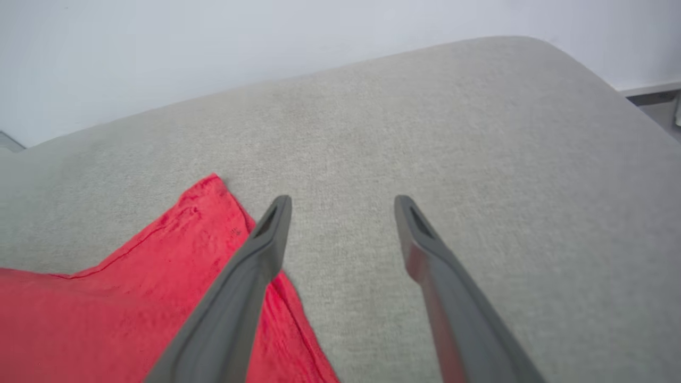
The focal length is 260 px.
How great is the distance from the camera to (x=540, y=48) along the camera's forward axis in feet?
1.140

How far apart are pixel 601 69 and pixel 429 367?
2.611ft

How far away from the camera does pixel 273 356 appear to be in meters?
0.163

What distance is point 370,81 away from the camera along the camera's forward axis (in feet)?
1.133

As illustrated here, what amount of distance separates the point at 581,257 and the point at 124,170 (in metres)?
0.468

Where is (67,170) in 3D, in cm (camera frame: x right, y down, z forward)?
(-40.5, -2.6, 36.9)

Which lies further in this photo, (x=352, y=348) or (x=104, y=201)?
(x=104, y=201)

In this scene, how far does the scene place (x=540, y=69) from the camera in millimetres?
303

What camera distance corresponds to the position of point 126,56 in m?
0.568

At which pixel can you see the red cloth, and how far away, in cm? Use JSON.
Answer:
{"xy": [133, 287], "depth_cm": 20.9}

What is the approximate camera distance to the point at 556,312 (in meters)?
0.148

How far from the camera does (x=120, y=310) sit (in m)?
0.188

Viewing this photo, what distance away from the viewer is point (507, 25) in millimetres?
519

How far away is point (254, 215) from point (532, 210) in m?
0.222

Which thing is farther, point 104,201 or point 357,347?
point 104,201

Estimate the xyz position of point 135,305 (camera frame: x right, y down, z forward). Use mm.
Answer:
(-157, 91, 194)

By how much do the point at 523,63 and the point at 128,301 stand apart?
0.481 m

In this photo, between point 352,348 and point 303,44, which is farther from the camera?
point 303,44
